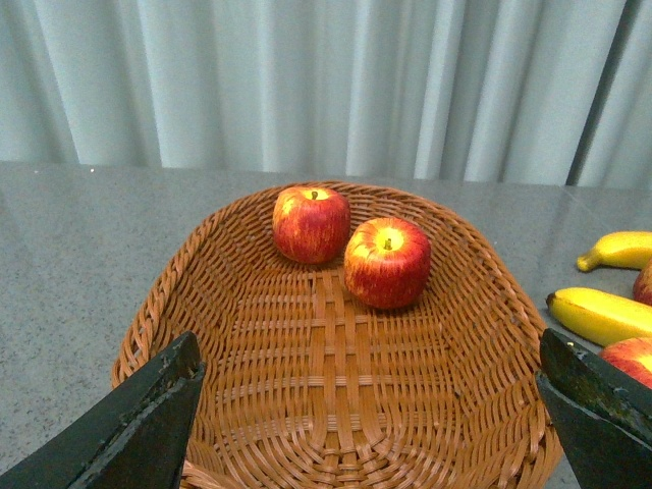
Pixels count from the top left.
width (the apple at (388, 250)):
6.4 cm
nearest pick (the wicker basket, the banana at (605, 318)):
The wicker basket
